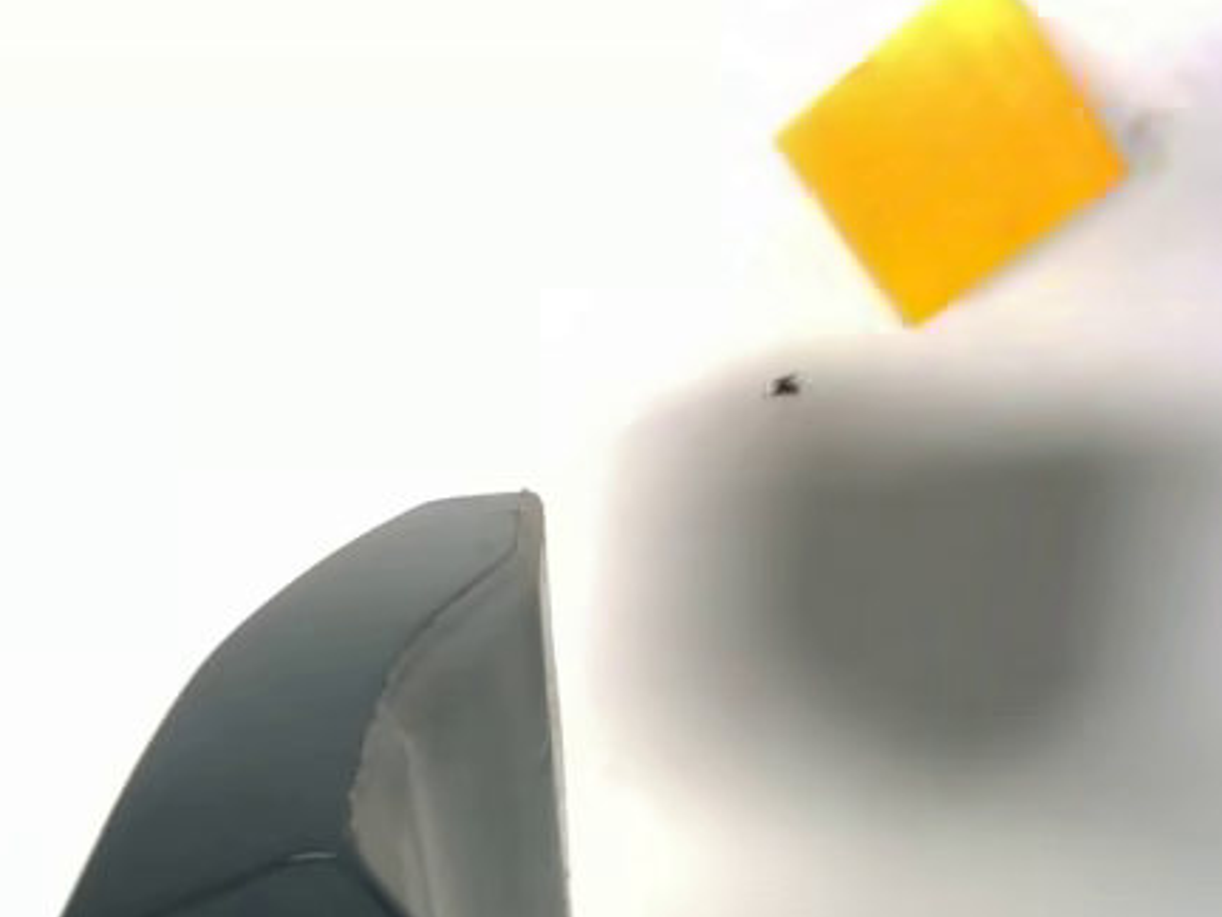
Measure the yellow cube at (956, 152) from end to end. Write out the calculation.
Actual span ≈ 4.0 cm
Edges: (880, 46), (1025, 248)
Span in pixels = √((1025 − 880)² + (248 − 46)²) = 249 px
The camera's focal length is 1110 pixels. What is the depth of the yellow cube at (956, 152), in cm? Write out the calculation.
Depth = focal length × actual span ÷ span in pixels = 1110 × 4.0 ÷ 249 = 17.8 cm
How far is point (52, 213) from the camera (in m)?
0.251
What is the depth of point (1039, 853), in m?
0.271
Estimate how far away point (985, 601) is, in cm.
24.8
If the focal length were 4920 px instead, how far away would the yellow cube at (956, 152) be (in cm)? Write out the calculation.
Depth = focal length × actual span ÷ span in pixels = 4920 × 4.0 ÷ 249 = 79.0 cm
